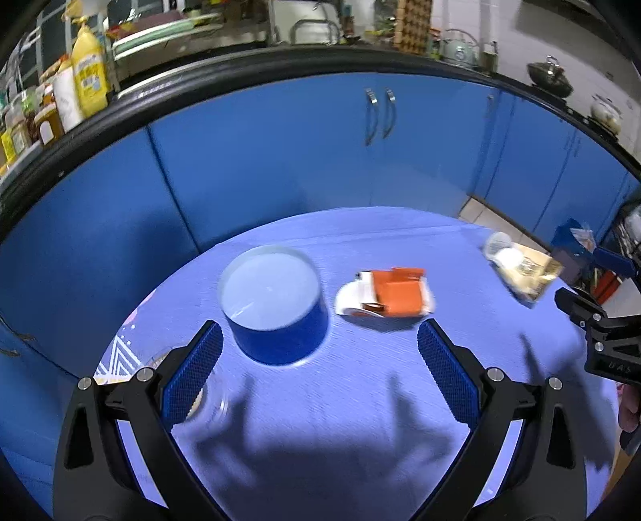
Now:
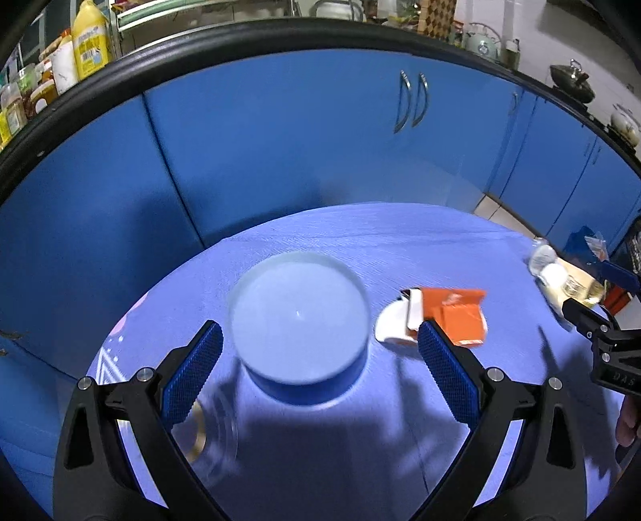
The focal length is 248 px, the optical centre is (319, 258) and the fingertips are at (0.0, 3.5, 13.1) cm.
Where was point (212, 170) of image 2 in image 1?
[206, 188]
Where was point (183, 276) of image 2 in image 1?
[182, 278]
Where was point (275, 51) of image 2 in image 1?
[258, 84]
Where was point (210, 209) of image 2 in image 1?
[205, 221]
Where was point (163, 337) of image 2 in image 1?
[164, 336]
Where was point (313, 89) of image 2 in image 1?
[289, 113]
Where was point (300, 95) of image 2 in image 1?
[279, 119]
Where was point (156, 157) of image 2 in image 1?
[158, 178]
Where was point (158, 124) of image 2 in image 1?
[160, 150]
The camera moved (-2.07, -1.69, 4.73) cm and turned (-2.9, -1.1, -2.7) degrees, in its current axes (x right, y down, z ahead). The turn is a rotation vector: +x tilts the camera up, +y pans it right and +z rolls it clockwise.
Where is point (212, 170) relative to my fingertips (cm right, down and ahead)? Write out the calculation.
Same point in image 1: (206, 188)
Lens distortion: too large to triangulate
Depth by eye ~ 24.7 cm
Right of the camera ~ -12.0 cm
Down from the camera ~ -9.8 cm
Offset = (right, down, depth) - fingertips = (-12.0, -9.8, 24.7) - (0.0, 3.5, 13.1) = (-12.0, -13.3, 11.6) cm
Between the fingers? no
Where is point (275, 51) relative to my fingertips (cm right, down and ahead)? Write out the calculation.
Same point in image 1: (258, 84)
Lens distortion: too large to triangulate
Depth by eye ~ 18.8 cm
Right of the camera ~ -4.5 cm
Down from the camera ~ -21.4 cm
Offset = (right, down, depth) - fingertips = (-4.5, -21.4, 18.8) - (0.0, 3.5, 13.1) = (-4.5, -24.9, 5.7) cm
Between the fingers? no
